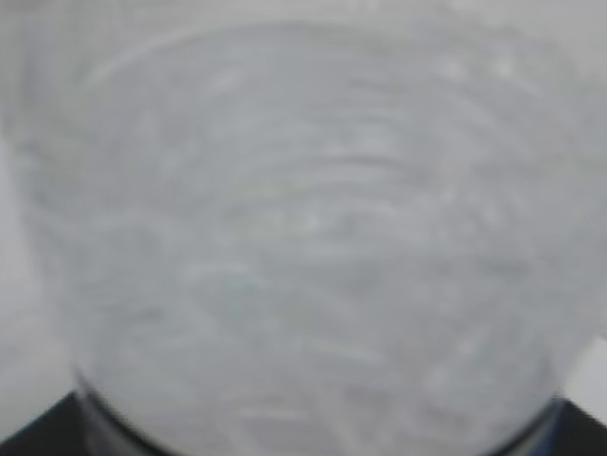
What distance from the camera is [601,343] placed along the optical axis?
1.437ft

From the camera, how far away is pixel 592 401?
39.2 centimetres

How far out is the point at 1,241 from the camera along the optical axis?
0.449 meters

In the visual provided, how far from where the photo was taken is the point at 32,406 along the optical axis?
0.342 metres

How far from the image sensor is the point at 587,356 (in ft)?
1.396

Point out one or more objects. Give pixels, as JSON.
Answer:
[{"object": "bottle", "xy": [309, 265]}]
